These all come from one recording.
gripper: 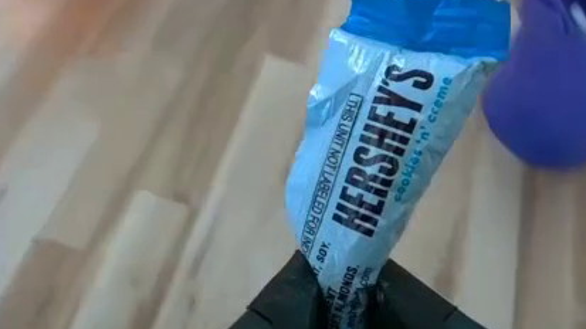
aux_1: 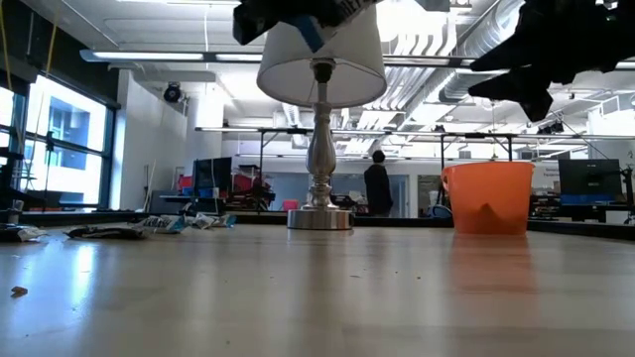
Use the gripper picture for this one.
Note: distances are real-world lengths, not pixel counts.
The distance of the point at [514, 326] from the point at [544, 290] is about 3.9 cm.
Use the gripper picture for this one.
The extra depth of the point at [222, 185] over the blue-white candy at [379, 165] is 23.4 cm.
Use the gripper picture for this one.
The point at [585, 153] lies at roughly 34.0 cm from the camera.
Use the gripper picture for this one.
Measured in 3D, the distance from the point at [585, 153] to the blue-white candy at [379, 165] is 32.9 cm.
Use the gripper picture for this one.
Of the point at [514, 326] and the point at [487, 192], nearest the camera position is the point at [514, 326].
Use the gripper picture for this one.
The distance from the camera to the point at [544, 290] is 31.5 cm.
